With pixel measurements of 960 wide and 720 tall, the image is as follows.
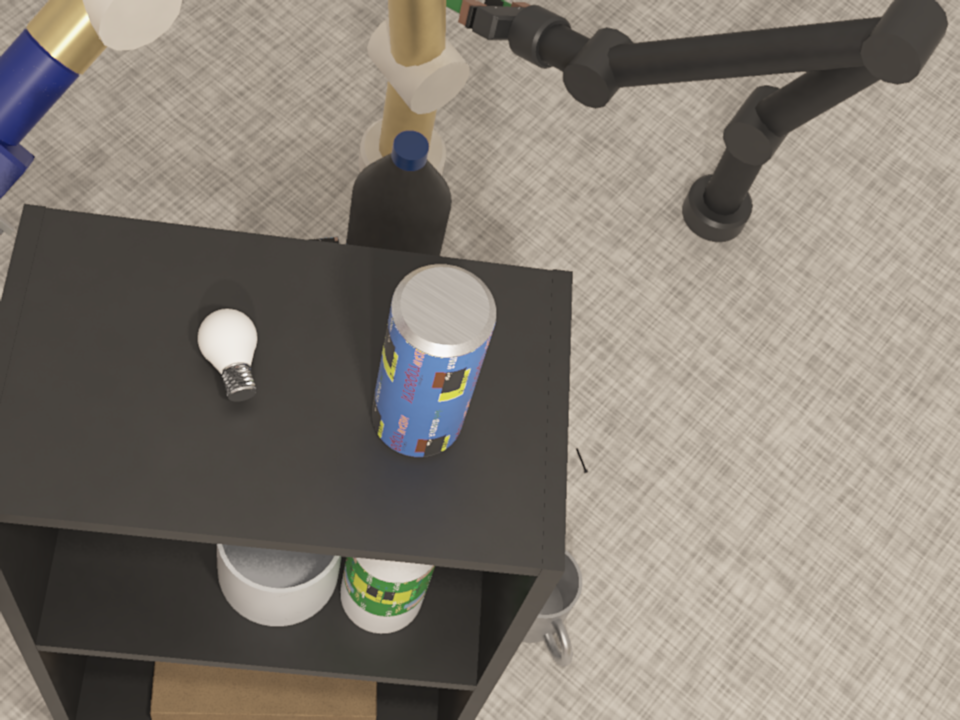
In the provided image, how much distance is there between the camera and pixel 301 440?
2.698 ft

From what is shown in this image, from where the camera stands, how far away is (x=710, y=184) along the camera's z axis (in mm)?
1530

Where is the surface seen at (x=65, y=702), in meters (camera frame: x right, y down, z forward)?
(-0.335, 0.277, 1.167)

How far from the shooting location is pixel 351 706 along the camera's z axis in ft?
4.086

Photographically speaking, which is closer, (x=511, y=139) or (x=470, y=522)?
(x=470, y=522)

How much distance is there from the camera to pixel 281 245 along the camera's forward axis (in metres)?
0.879

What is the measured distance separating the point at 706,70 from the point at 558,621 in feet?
1.730

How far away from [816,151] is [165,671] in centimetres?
92.6

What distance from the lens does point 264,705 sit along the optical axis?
4.052 feet

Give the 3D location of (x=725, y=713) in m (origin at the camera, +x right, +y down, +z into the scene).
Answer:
(0.227, 0.327, 1.333)

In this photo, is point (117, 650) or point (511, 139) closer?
point (117, 650)

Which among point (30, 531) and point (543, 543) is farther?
point (30, 531)

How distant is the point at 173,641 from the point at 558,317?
37.2 centimetres

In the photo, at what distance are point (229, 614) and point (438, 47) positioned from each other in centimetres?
58.8

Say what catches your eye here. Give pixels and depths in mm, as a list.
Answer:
- bulb (230, 350): 811 mm

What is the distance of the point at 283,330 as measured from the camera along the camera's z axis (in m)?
0.853

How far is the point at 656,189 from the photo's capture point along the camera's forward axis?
5.228 ft

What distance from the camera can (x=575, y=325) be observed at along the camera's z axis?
1499 millimetres
